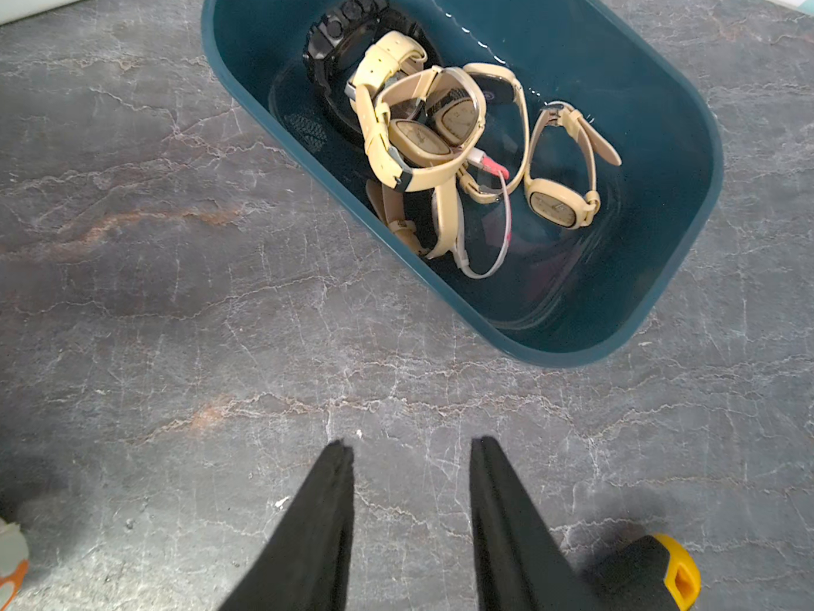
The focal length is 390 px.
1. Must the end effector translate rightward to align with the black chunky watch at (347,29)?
No.
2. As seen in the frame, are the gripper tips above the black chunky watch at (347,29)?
No.
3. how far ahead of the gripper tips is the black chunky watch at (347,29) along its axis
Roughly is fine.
7 in.
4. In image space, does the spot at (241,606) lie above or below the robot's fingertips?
Below.
